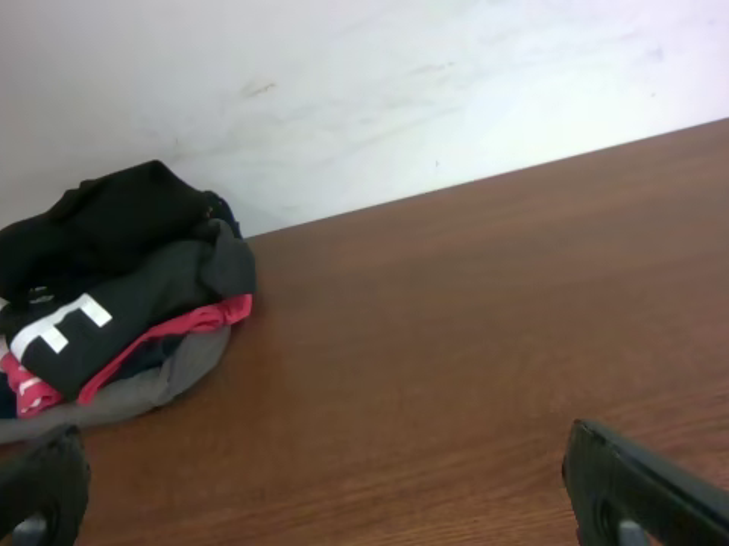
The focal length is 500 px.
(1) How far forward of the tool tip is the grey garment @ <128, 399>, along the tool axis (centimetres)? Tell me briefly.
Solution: Close to 21.6 centimeters.
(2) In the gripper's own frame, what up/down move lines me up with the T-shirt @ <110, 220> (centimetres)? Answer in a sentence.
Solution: The up/down move of the end effector in its own frame that lines it up with the T-shirt @ <110, 220> is 6.1 centimeters down.
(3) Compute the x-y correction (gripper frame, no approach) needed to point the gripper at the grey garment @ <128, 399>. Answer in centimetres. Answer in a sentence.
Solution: It's 15.0 centimeters to the left and 17.3 centimeters down.
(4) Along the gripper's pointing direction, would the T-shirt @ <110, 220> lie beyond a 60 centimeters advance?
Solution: nope
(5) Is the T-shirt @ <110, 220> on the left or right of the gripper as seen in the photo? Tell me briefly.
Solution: Left!
